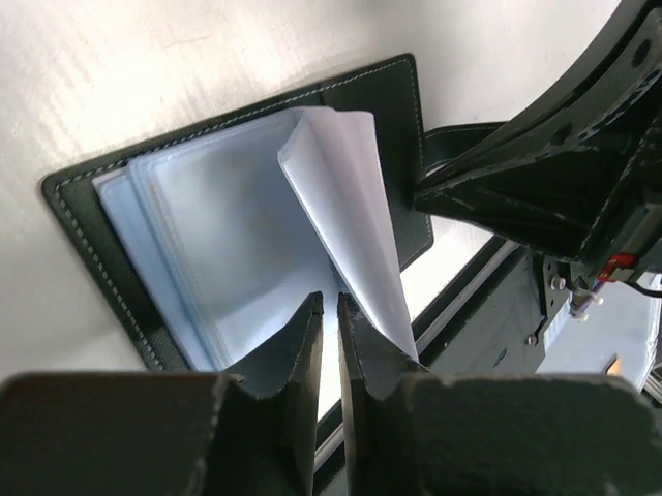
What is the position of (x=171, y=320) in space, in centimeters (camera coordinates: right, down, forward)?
(-5.7, 2.3, 14.1)

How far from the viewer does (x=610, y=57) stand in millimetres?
139

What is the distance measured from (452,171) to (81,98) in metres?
0.149

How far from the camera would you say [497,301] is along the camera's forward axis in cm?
30.1

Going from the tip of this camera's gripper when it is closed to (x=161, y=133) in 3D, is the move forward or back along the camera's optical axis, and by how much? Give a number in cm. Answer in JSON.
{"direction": "back", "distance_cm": 2.1}

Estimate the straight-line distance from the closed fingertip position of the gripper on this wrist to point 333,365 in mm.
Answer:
64

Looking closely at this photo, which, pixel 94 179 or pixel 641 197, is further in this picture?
pixel 641 197

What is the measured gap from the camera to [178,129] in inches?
5.17

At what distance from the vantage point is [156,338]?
140 millimetres

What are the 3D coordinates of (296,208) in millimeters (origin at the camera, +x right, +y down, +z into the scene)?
(-15, -19, 168)

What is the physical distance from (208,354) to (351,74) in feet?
0.420

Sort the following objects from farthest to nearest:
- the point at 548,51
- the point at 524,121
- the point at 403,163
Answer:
1. the point at 548,51
2. the point at 403,163
3. the point at 524,121

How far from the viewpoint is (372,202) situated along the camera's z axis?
0.150 metres

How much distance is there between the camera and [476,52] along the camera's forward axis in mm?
228

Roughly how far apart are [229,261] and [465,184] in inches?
4.34

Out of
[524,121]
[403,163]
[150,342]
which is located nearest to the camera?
[150,342]

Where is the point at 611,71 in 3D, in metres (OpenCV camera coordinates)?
(0.093, -0.061, 0.133)

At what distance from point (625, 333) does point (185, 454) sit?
717 millimetres

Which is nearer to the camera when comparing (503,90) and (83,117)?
(83,117)

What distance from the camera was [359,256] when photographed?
0.147 meters

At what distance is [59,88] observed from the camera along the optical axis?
0.357 ft

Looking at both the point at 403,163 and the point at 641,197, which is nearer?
the point at 641,197

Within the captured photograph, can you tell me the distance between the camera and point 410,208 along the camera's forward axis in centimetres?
21.5

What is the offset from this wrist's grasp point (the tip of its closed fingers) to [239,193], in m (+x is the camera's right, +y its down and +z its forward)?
(-0.033, -0.040, 0.001)

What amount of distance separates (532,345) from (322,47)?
310mm

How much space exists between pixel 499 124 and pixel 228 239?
0.488 ft

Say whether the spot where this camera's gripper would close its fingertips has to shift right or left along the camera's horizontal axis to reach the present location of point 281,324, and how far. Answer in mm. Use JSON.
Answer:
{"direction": "left", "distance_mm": 20}
